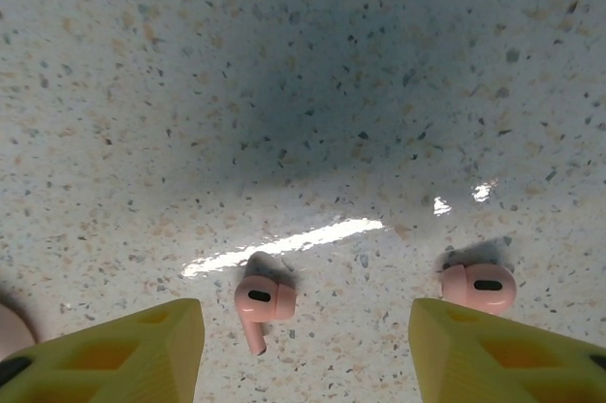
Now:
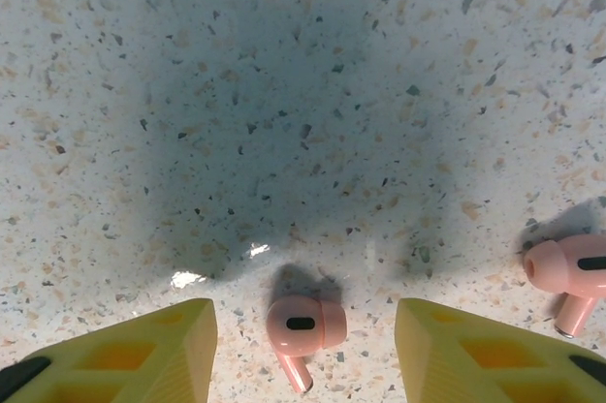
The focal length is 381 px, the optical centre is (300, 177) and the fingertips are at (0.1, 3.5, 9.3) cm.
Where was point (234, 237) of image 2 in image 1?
[221, 225]
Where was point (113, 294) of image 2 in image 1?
[128, 253]
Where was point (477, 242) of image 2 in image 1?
[406, 258]
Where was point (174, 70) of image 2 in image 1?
[194, 98]
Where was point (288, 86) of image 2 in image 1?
[273, 120]
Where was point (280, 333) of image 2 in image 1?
[243, 301]
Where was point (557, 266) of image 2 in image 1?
[459, 285]
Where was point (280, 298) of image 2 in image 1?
[249, 276]
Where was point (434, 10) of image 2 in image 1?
[382, 80]
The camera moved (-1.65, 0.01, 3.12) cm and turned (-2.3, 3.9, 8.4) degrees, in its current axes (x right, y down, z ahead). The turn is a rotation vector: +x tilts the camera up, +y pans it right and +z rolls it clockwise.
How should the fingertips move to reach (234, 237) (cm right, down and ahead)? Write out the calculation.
Same point in image 1: (221, 225)
Lens distortion: small
With the camera's turn undone = (221, 225) rotated by (2.3, -3.9, -8.4) degrees = (201, 223)
Parallax in x = 201 - 234 = -33 px
Pixels from centre = 201 - 300 = -99 px
Depth = (focal length * move right - pixels from centre * move ahead) / parallax = (381 * (-1.65) - (-99) * 3.12) / (-33) = (-628.65 - (-308.88)) / (-33) = -319.77 / (-33) = 9.7 cm
Right of the camera = (x - centre x) * depth / focal length = (234 - 300) * 9.7 / 381 = -1.7 cm
Down from the camera = (y - centre y) * depth / focal length = (237 - 177) * 9.7 / 381 = 1.5 cm
Offset = (right, down, depth) - fingertips = (-1.7, 1.5, 9.7) - (0.1, 3.5, 9.3) = (-1.8, -2.0, 0.4) cm
Between the fingers? maybe
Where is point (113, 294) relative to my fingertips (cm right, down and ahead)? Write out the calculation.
Same point in image 1: (128, 253)
Lens distortion: small
With the camera's turn undone = (128, 253) rotated by (2.3, -3.9, -8.4) degrees = (110, 266)
Parallax in y = 266 - 294 = -28 px
Pixels from centre = 266 - 177 = 89 px
Depth = (focal length * move down - pixels from centre * move ahead) / parallax = (381 * 0.01 - 89 * 3.12) / (-28) = (3.81 - 277.68) / (-28) = -273.87 / (-28) = 9.8 cm
Right of the camera = (x - centre x) * depth / focal length = (113 - 300) * 9.8 / 381 = -4.8 cm
Down from the camera = (y - centre y) * depth / focal length = (294 - 177) * 9.8 / 381 = 3.0 cm
Offset = (right, down, depth) - fingertips = (-4.8, 3.0, 9.8) - (0.1, 3.5, 9.3) = (-4.9, -0.5, 0.5) cm
Between the fingers? maybe
